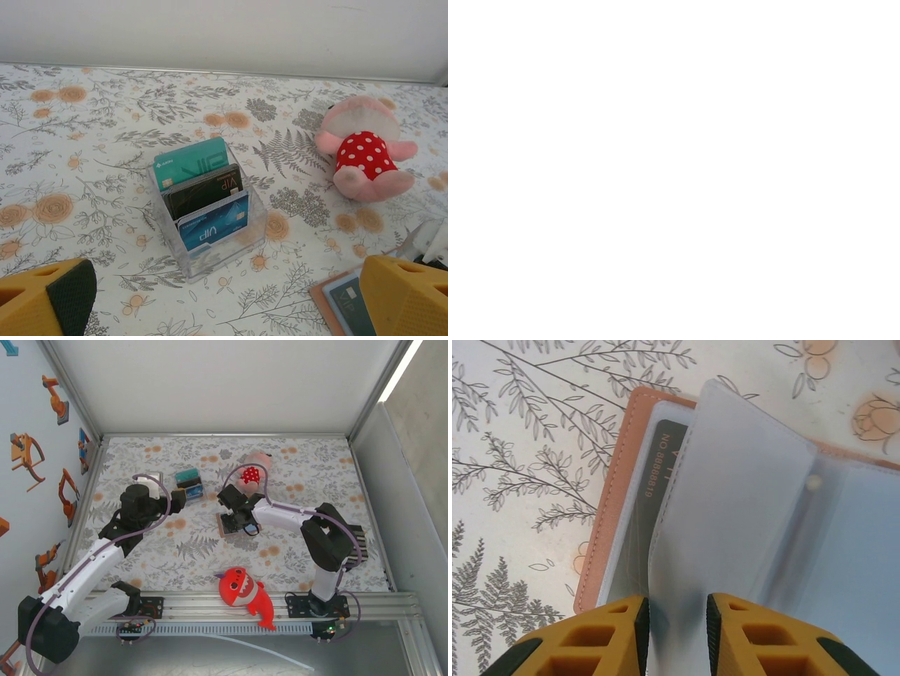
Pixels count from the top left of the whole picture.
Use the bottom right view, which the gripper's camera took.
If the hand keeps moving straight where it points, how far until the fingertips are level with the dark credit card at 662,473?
~3.5 cm
